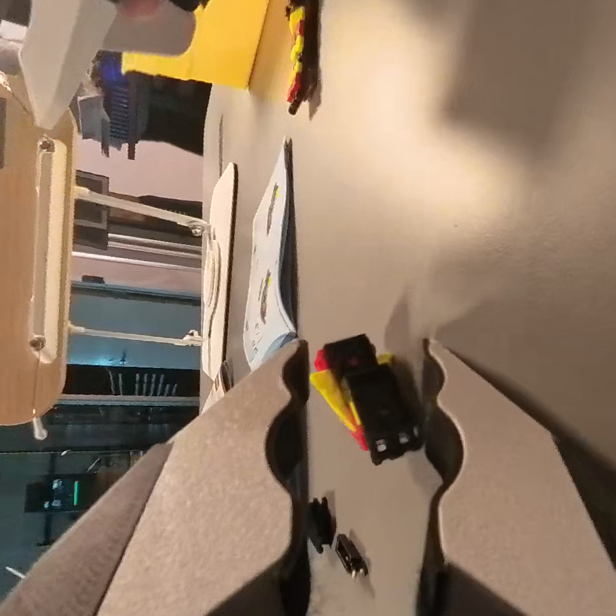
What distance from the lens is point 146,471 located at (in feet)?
0.288

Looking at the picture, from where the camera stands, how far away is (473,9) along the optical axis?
0.510ft

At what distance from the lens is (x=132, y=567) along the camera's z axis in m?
0.068

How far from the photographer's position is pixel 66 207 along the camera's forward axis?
1.763 ft

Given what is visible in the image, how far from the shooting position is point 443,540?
6.7cm

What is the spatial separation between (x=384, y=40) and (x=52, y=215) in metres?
0.409

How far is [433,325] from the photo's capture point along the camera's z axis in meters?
0.152

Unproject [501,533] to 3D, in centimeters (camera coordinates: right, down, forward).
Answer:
(3.1, 3.5, 6.7)

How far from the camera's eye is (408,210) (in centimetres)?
17.8

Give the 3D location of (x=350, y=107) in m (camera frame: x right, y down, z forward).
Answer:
(0.024, -0.088, 0.243)

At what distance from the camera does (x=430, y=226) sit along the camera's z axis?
0.529 ft

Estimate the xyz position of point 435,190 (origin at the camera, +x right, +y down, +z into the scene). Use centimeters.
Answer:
(4.3, -3.6, 16.2)

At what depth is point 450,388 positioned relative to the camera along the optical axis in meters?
0.105
